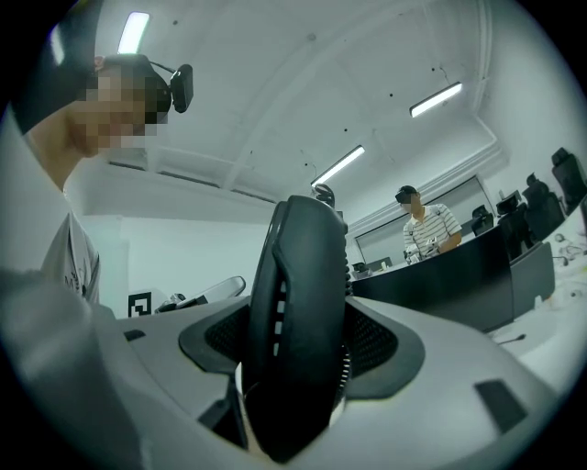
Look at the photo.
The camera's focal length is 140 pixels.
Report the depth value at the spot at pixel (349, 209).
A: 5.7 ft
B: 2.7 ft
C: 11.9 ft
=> C
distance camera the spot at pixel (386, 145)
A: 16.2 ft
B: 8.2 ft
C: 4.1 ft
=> B
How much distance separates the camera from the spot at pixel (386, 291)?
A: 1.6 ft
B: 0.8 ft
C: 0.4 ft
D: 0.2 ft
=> A
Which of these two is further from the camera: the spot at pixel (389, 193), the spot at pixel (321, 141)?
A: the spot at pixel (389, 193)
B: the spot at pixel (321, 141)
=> A
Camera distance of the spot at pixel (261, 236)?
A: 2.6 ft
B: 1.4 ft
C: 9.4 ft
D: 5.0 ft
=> C
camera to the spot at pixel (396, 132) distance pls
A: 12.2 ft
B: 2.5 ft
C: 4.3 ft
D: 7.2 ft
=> D
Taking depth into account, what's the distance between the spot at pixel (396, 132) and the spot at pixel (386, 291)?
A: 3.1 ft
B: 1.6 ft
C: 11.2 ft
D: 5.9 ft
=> C
